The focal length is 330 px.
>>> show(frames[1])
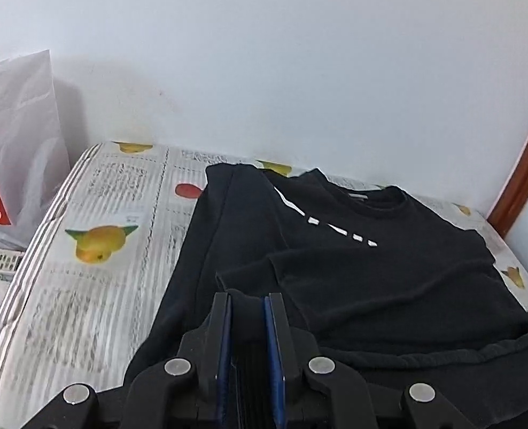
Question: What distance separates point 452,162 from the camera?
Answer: 688 mm.

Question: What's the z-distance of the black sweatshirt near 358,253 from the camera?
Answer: 435 mm.

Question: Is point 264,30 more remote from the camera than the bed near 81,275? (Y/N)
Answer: Y.

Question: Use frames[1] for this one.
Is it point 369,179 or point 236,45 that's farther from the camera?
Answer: Point 369,179.

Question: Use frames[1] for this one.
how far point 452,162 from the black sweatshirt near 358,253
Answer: 442 mm.

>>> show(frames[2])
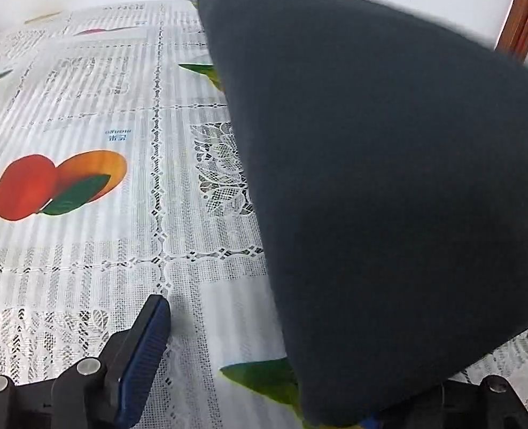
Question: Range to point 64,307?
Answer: 127 mm.

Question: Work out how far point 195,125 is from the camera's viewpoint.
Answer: 230 mm.

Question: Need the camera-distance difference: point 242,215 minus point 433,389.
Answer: 117 mm.

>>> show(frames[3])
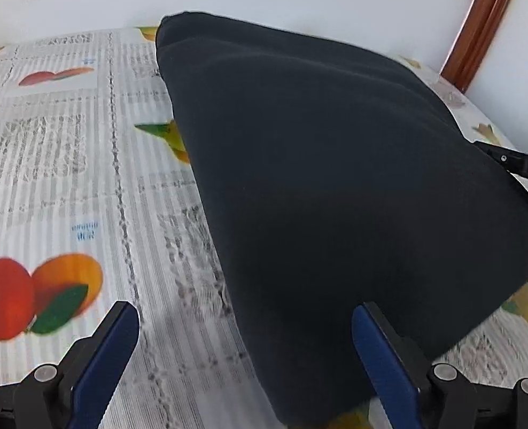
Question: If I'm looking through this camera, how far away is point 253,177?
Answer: 171 mm.

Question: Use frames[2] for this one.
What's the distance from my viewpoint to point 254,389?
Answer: 123 mm.

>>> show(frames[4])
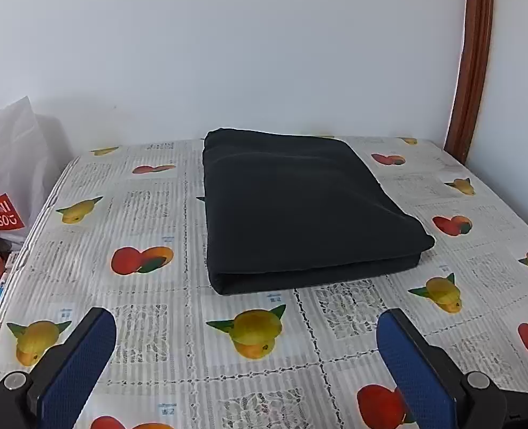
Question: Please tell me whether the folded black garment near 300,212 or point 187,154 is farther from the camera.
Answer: Point 187,154.

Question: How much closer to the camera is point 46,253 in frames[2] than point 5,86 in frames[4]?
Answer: 407 mm.

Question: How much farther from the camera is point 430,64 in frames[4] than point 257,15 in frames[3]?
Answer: 274 mm.

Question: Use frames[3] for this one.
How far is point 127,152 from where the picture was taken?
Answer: 235 mm.

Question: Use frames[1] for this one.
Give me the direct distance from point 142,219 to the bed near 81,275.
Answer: 117 mm.

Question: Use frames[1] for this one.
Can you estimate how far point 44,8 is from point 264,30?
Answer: 378 mm.

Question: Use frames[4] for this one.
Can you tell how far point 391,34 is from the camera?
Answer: 661 mm.

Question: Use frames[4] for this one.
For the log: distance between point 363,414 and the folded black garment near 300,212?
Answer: 238 mm.

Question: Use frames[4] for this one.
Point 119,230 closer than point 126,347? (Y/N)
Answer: N.

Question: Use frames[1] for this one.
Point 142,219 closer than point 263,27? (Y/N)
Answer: Y.

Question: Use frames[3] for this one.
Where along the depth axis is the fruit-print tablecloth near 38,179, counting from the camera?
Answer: 197 mm.

